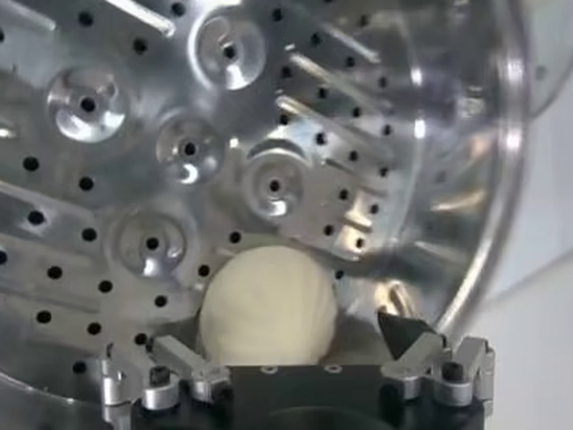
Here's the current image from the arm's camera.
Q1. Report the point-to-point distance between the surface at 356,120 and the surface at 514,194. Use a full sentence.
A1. In the real scene, the surface at 356,120 and the surface at 514,194 are separated by 3.6 inches, point to point.

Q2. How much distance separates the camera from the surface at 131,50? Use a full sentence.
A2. The range from the camera to the surface at 131,50 is 8.1 inches.

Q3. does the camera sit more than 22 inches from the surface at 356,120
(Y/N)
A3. N.

